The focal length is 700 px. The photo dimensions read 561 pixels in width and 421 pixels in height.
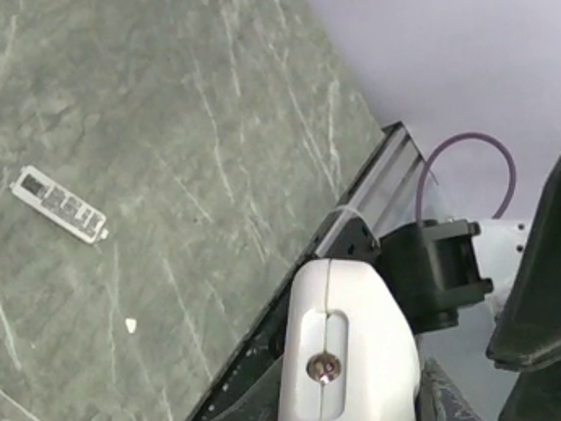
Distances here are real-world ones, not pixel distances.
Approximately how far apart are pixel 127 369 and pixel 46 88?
189mm

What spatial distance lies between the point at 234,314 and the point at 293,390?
0.45 meters

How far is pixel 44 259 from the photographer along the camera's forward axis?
448 millimetres

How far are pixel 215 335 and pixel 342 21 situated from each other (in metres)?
0.43

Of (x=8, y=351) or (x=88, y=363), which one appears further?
(x=88, y=363)

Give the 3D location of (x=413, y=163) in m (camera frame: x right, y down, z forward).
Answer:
(0.161, -0.056, 0.839)

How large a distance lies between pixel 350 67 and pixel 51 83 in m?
0.41

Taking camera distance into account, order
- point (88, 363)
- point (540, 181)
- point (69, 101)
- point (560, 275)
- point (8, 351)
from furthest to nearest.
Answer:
point (540, 181) → point (69, 101) → point (88, 363) → point (8, 351) → point (560, 275)

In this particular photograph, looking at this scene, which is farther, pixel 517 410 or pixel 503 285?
pixel 503 285

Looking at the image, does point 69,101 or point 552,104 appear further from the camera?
point 552,104

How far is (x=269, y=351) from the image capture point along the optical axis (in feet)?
1.84

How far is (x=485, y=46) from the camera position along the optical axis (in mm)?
747

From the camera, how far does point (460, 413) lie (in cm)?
10.3

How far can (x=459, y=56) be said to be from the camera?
0.77 m

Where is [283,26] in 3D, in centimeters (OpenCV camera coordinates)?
(0.7, -18.0, 72.6)

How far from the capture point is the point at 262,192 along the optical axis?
0.62 meters

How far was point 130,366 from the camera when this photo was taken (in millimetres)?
466

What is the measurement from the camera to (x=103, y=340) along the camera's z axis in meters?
0.46

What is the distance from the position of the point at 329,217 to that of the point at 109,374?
0.29 m

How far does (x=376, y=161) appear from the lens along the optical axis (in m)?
0.78

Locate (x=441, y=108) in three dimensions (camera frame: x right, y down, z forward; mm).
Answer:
(187, -118, 809)

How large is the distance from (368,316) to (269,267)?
49.2 cm

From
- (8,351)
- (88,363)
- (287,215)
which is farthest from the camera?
(287,215)
